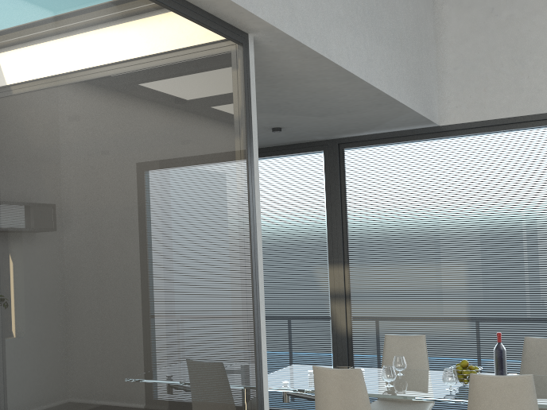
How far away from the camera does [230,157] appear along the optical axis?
316 centimetres

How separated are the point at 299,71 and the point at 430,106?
222 cm

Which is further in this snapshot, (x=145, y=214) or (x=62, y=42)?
(x=145, y=214)

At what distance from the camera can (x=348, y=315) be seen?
6640mm

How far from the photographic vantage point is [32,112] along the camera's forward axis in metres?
2.08

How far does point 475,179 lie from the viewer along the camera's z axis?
620 cm

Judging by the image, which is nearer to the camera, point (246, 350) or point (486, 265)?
point (246, 350)

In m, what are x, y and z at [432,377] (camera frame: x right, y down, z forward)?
(1.10, 1.20, 4.91)

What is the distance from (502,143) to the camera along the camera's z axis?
20.1 feet

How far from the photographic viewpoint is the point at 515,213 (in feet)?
19.8

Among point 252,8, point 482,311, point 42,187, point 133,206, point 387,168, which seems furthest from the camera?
point 387,168

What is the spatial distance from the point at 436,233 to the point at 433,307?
663 millimetres

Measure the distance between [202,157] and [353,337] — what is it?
4078 millimetres

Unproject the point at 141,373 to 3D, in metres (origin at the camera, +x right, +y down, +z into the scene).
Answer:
(-0.47, 0.60, 2.46)

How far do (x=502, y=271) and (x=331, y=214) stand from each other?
63.4 inches

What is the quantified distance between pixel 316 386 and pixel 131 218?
217 cm

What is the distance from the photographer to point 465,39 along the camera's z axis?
20.6 feet

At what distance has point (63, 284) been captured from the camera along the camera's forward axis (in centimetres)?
214

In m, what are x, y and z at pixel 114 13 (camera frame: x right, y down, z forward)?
(-0.56, -0.67, 2.47)

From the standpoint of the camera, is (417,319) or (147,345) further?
(417,319)

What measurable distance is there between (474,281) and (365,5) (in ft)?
9.01

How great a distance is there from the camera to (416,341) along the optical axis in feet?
18.1

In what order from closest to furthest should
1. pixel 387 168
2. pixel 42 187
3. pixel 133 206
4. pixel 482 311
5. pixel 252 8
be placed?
pixel 42 187 → pixel 133 206 → pixel 252 8 → pixel 482 311 → pixel 387 168
